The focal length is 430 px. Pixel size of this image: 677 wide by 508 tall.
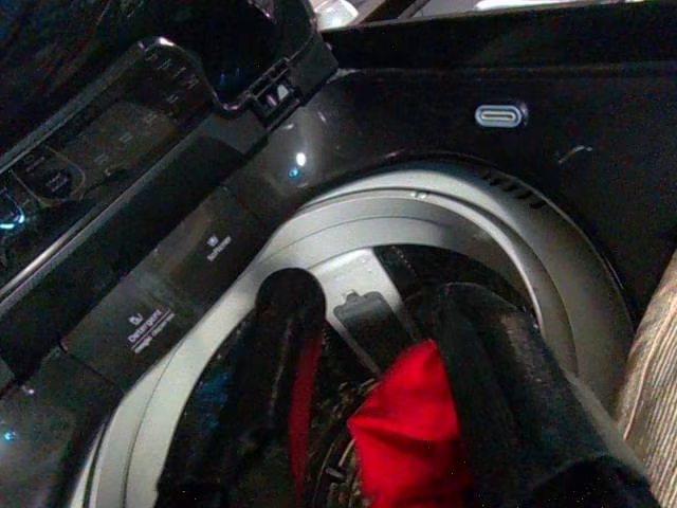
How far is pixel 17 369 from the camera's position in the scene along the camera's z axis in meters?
0.343

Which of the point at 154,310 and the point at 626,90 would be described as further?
the point at 154,310

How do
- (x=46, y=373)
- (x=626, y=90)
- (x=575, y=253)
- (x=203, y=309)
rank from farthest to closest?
(x=203, y=309)
(x=46, y=373)
(x=575, y=253)
(x=626, y=90)

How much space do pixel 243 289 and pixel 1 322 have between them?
22.2 cm

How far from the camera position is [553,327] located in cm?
28.4

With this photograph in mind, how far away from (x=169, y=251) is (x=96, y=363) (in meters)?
0.120

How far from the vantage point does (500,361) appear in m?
0.067

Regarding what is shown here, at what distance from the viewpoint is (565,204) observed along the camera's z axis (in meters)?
0.300

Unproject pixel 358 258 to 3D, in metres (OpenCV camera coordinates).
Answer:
(0.020, 0.007, 0.540)

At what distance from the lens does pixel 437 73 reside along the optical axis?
0.357m

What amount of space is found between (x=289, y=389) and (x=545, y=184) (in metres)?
0.302

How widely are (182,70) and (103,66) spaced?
52 mm

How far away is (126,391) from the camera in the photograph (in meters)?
0.414

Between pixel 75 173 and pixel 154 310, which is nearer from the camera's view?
pixel 75 173

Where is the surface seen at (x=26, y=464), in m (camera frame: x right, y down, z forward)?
(-0.275, 0.184, 0.374)

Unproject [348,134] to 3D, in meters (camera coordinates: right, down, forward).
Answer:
(0.006, -0.114, 0.418)

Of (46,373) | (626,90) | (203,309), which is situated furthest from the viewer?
(203,309)

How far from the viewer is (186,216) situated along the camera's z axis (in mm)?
381

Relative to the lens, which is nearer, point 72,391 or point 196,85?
point 196,85

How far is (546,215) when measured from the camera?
326 mm

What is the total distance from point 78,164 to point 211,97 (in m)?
0.108

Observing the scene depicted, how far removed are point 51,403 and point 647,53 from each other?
509mm

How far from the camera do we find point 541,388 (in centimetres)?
6.2
